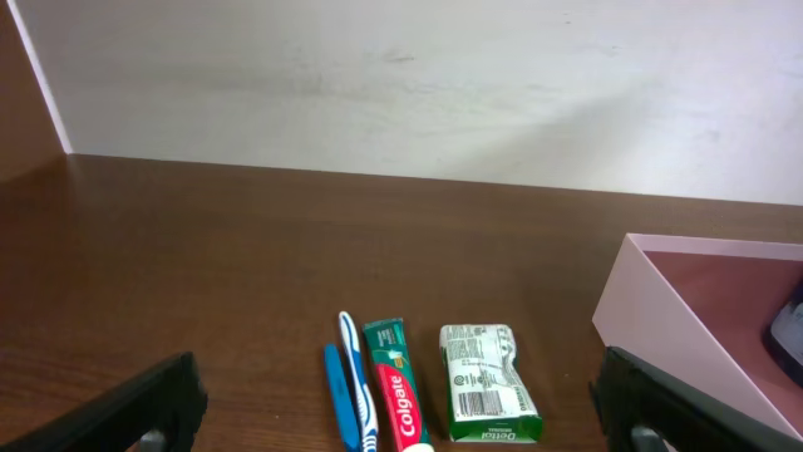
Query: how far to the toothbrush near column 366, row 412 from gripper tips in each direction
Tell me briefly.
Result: Estimate: 2.3 cm left, 15.0 cm down and 11.2 cm forward.
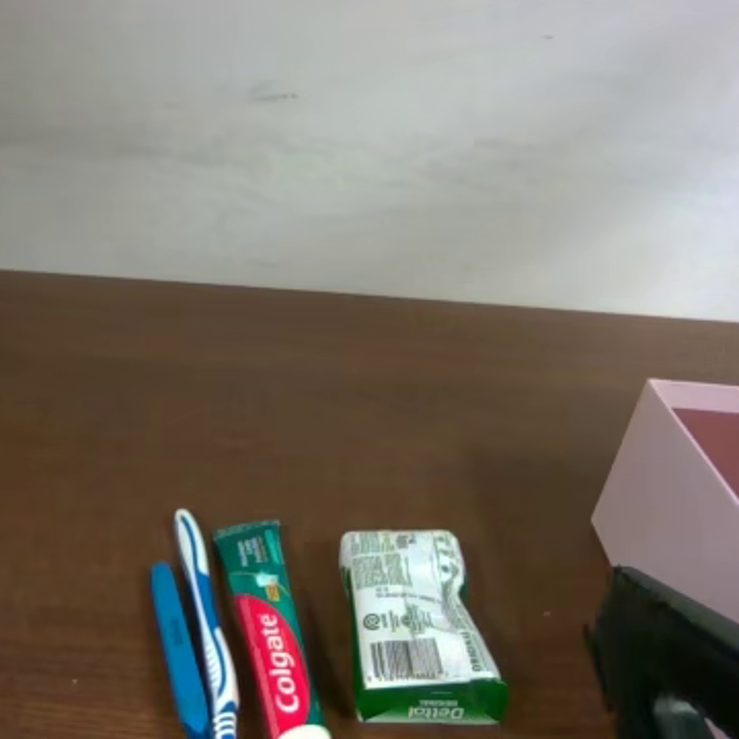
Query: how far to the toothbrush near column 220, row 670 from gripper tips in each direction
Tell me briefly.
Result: Estimate: 2.3 cm left, 15.0 cm down and 11.3 cm forward.
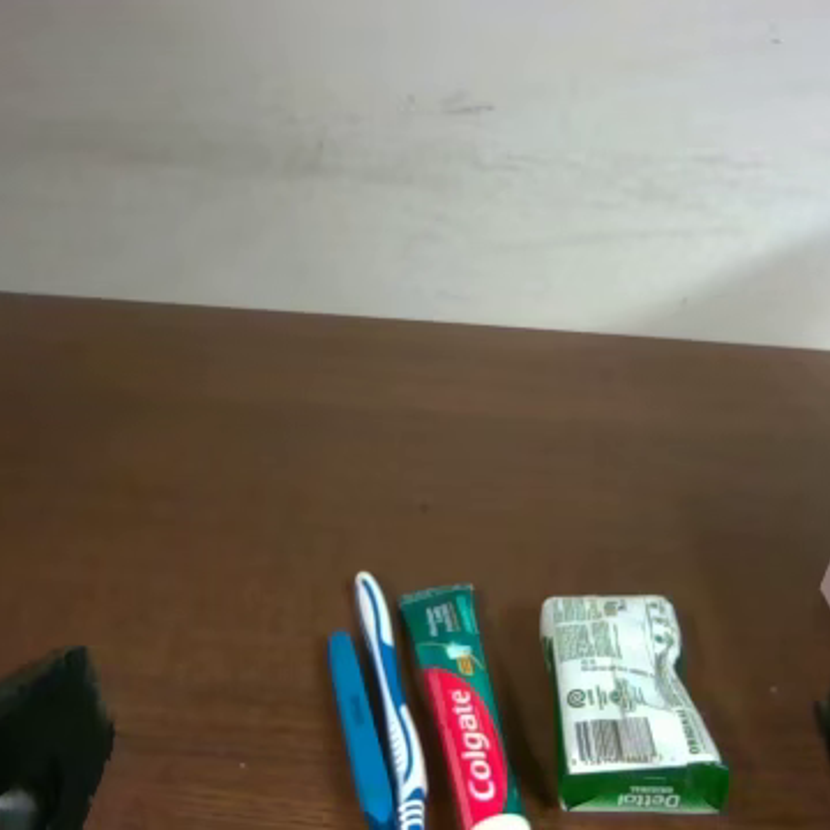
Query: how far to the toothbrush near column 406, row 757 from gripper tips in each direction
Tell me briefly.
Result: Estimate: 2.3 cm left, 15.0 cm down and 11.1 cm forward.
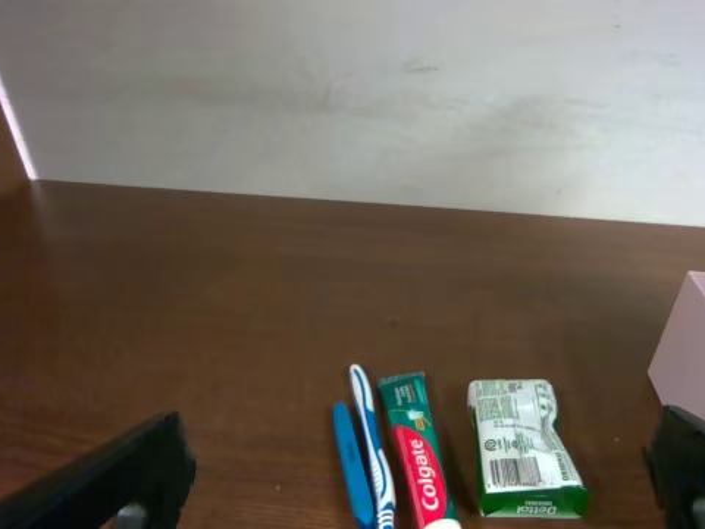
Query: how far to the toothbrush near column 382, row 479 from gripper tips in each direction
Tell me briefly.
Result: Estimate: 2.3 cm left, 15.0 cm down and 11.3 cm forward.
